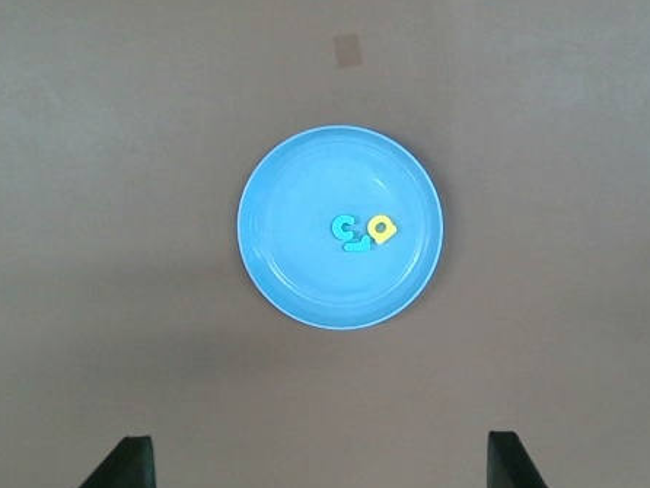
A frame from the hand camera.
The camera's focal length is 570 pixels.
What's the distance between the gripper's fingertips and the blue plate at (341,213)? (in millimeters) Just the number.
400
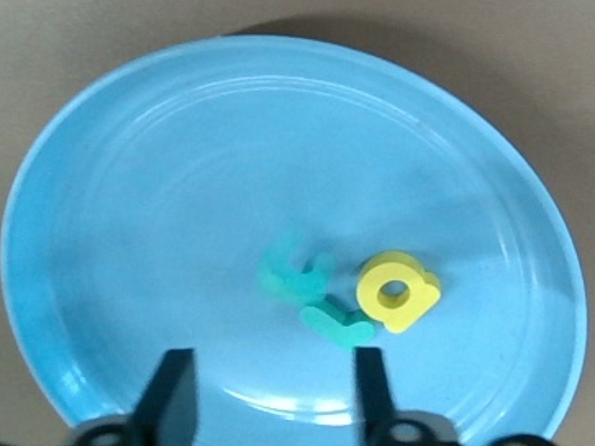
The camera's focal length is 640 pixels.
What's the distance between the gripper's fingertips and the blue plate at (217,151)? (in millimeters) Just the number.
79
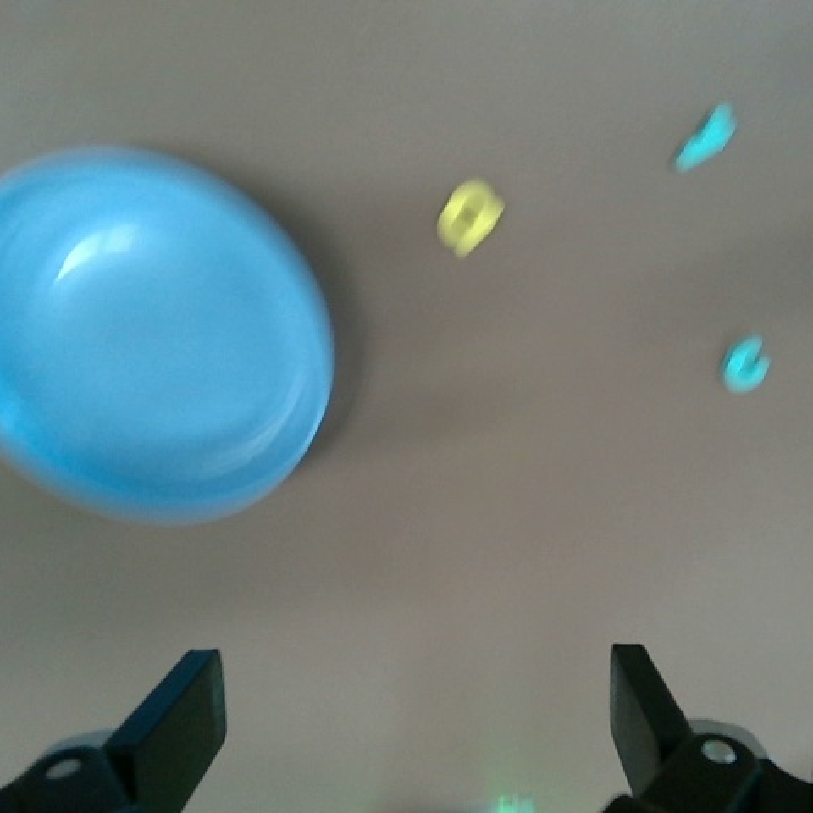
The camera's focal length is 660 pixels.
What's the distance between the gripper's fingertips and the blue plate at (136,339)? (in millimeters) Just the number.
276
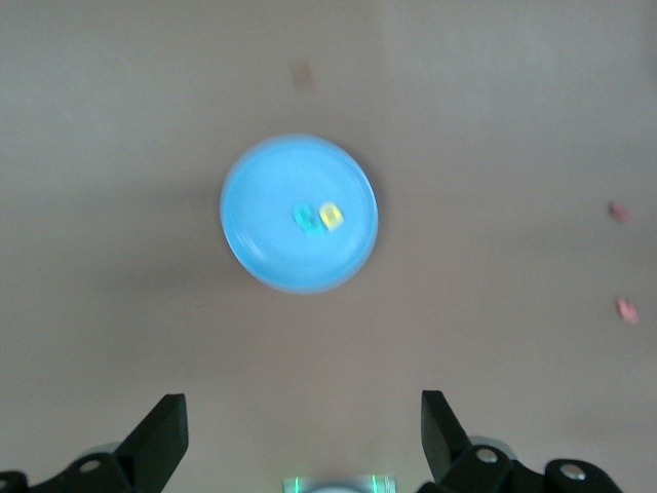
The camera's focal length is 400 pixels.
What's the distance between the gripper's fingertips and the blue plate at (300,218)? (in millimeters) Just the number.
373
